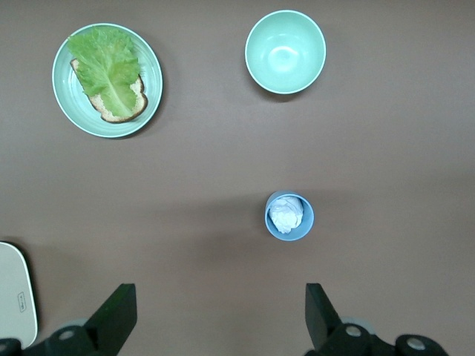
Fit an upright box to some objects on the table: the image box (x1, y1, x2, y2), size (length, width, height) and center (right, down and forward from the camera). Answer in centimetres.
- blue cup: [264, 191, 315, 241]; [8.2, 7.6, 9.6]; [8.8, 6.1, 52.2] cm
- mint green bowl: [245, 10, 326, 94]; [13.5, 13.1, 4.4]; [8.3, -21.9, 51.3] cm
- mint green plate: [52, 23, 163, 138]; [20.1, 20.0, 2.0]; [-24.0, -17.9, 53.6] cm

